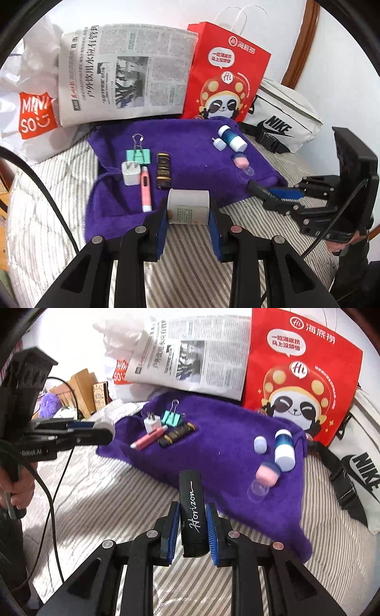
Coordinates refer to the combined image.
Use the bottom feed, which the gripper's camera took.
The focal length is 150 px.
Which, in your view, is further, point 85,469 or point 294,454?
point 85,469

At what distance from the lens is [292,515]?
13.1cm

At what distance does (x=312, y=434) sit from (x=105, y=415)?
1.812ft

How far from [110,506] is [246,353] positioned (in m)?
0.360

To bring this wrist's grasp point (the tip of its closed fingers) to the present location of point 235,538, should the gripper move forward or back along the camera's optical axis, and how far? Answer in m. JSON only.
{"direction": "back", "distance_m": 0.055}

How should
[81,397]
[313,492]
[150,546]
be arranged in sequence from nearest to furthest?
[150,546]
[313,492]
[81,397]

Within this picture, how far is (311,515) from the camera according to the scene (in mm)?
162

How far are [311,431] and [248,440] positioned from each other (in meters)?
0.152

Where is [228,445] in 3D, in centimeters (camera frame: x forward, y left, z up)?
(24.9, -6.2, 4.1)

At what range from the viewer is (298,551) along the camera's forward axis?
11.8 centimetres

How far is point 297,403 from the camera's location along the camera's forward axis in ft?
0.686

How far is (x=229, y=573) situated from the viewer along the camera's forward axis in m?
0.131

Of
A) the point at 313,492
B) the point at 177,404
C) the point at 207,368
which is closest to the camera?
the point at 313,492

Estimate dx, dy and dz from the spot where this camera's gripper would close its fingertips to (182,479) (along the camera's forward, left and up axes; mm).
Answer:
(2, 11, 27)

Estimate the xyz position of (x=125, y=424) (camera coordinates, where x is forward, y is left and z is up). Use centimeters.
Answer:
(25.7, 13.4, 8.8)

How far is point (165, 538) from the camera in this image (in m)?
0.076

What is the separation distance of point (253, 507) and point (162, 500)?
0.388ft

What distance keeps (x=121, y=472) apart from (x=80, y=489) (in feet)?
0.305

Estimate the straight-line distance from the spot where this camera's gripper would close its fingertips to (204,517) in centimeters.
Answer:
2.0

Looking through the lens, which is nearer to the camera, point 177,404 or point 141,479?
point 141,479

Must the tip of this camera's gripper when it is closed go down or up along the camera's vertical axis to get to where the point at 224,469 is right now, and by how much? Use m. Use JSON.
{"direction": "up", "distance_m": 0.036}

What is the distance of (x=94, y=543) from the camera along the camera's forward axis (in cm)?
14.9

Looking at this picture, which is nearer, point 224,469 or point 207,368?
point 224,469

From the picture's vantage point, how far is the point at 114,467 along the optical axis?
9.22 inches

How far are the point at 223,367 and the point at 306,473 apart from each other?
0.863 feet

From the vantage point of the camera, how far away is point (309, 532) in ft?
0.477

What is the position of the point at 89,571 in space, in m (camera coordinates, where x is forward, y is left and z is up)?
(0.044, 0.050, -0.049)
